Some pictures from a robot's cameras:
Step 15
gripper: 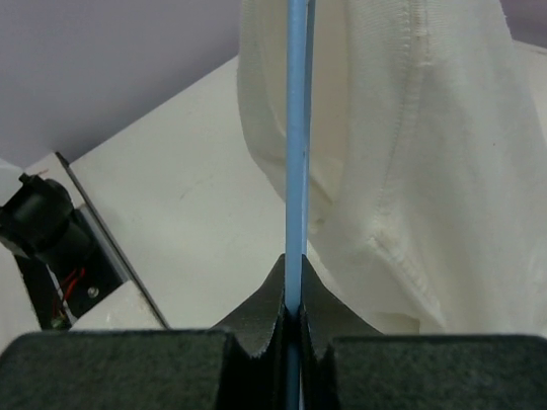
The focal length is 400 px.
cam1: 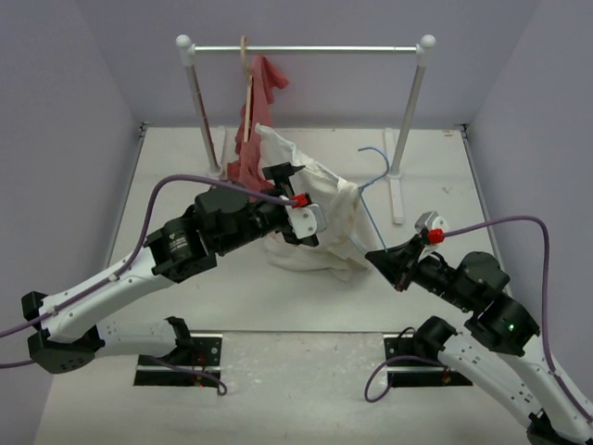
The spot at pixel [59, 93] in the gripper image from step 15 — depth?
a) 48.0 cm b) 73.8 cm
b) 73.8 cm

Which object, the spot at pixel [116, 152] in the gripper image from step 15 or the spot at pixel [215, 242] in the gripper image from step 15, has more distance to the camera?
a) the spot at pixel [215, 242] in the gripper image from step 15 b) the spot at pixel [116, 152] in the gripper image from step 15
b) the spot at pixel [116, 152] in the gripper image from step 15

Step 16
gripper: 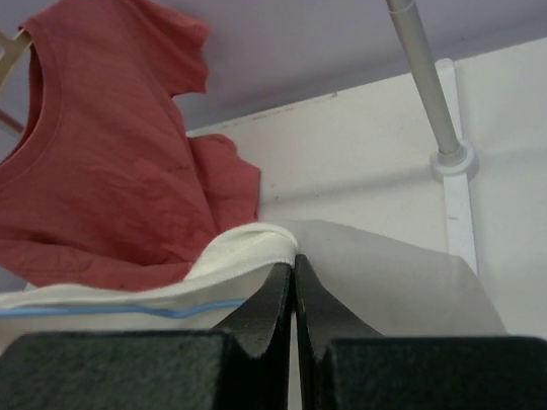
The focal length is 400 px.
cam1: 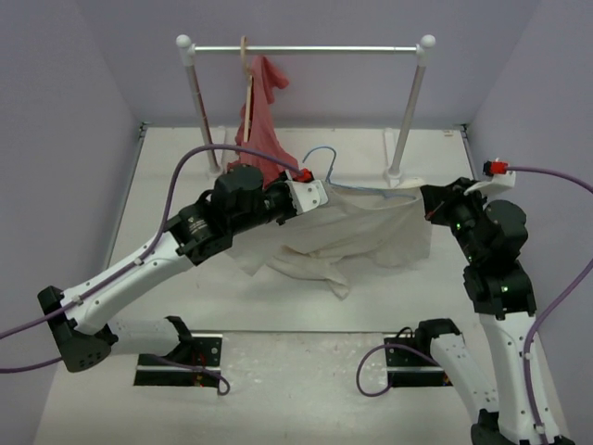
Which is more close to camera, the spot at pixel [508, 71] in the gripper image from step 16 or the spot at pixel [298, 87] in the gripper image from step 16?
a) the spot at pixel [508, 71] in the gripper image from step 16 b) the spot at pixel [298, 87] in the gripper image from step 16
a) the spot at pixel [508, 71] in the gripper image from step 16

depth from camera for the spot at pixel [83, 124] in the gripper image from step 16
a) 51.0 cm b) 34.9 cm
a) 51.0 cm

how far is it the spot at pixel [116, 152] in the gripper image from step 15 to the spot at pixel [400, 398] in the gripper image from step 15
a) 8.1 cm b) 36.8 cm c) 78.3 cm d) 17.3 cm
c) 78.3 cm

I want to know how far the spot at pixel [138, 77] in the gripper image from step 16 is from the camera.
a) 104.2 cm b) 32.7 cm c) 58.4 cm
c) 58.4 cm

